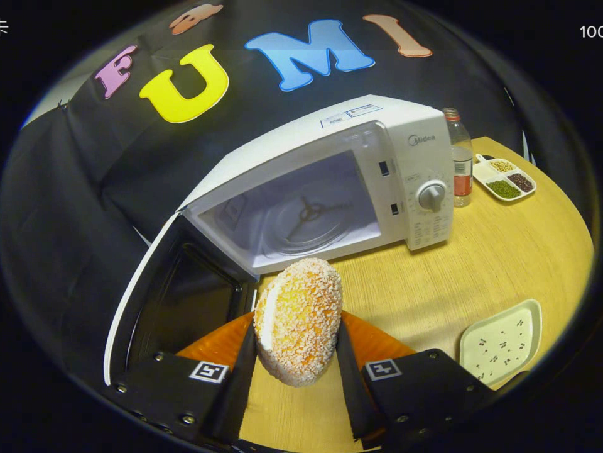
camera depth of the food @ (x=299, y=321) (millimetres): 99
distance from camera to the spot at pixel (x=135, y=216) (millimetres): 687
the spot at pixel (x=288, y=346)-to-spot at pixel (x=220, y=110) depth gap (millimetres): 393
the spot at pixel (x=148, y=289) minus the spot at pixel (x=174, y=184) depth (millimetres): -447
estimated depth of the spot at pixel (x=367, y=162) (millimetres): 233
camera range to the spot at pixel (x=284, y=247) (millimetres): 417
